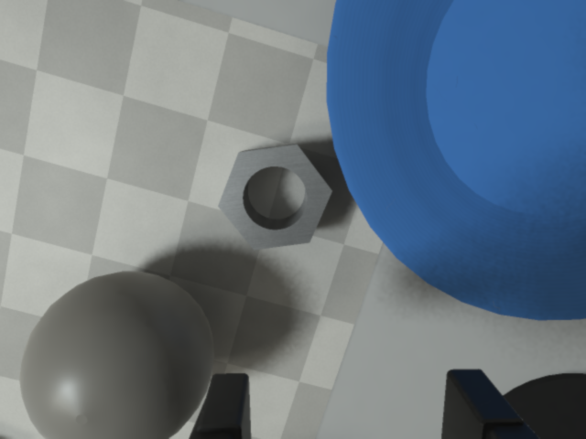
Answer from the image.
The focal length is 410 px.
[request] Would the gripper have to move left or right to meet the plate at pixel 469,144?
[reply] right
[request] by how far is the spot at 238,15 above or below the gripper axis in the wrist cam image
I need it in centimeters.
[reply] 11.7 centimeters up
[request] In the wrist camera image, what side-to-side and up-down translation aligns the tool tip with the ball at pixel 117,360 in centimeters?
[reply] 6.8 centimeters to the left / 0.3 centimeters up
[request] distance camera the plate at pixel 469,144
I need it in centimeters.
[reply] 16.8 centimeters
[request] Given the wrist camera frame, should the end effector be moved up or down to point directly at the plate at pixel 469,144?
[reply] up
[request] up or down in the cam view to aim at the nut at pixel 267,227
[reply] up
